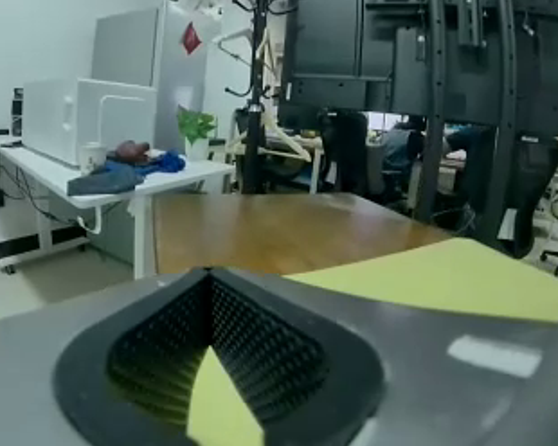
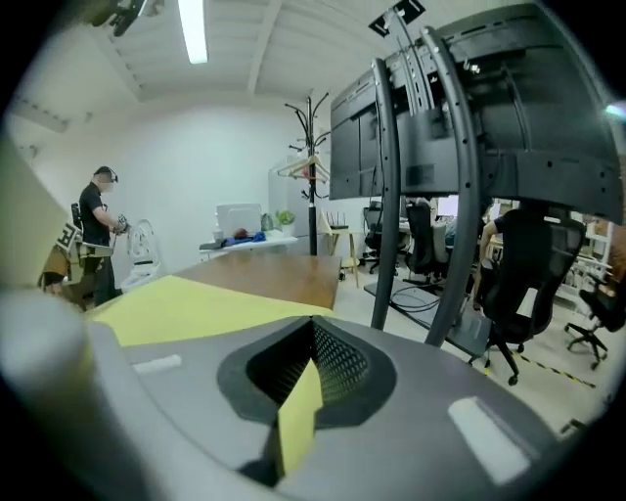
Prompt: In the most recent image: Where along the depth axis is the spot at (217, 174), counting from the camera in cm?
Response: 154.3

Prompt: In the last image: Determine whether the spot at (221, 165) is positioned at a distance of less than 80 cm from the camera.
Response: Nope

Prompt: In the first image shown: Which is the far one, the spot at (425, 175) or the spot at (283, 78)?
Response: spot at (283, 78)

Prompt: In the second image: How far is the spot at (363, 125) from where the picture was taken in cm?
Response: 55.8

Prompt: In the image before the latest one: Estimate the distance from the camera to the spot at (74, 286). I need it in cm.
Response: 118.4

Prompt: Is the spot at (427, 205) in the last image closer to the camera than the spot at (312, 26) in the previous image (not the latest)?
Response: Nope

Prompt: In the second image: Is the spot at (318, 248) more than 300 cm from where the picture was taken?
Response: Nope

